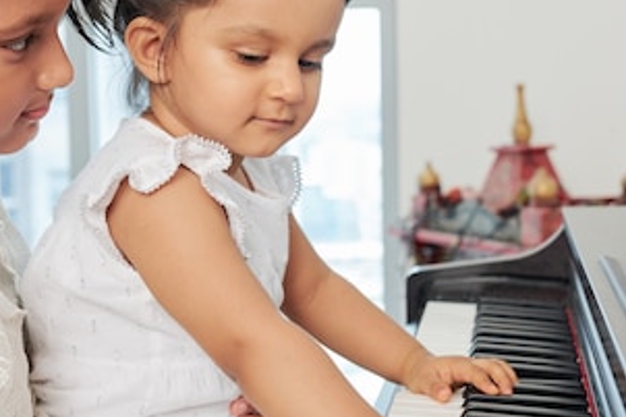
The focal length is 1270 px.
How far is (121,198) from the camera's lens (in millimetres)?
1323

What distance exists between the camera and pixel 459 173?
3640mm

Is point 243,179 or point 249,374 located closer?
point 249,374

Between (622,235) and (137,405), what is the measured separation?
729 mm

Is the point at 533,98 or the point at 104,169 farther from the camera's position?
the point at 533,98

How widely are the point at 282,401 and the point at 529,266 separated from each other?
721 millimetres

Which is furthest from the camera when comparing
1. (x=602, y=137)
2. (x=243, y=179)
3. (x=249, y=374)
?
(x=602, y=137)

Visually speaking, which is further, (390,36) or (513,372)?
(390,36)

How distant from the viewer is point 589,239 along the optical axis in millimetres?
1680

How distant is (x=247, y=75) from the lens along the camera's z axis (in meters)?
1.36

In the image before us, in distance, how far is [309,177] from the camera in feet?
13.8

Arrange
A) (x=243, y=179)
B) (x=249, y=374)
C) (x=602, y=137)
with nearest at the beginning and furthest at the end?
(x=249, y=374)
(x=243, y=179)
(x=602, y=137)

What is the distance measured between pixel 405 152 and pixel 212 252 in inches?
95.7

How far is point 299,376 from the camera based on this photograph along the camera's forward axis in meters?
1.16

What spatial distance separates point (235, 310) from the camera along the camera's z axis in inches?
47.9

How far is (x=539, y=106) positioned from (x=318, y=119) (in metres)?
0.79

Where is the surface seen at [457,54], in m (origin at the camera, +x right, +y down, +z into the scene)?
(0.41, -0.43, 3.60)

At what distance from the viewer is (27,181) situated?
4246 mm

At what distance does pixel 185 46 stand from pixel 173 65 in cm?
3

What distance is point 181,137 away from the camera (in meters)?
1.33

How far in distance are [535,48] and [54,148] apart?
5.36 feet

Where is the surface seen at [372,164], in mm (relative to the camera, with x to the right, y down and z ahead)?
(190, -140, 4086)

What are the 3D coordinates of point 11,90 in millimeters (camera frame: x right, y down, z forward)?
(-286, -112, 1193)
